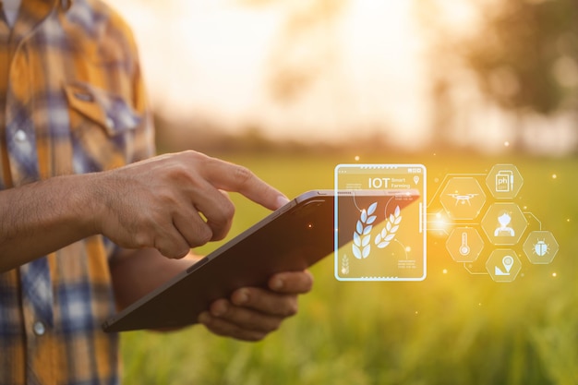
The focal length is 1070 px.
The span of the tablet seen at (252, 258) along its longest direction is 28.0 centimetres.
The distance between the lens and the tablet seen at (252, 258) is 87.6 centimetres.
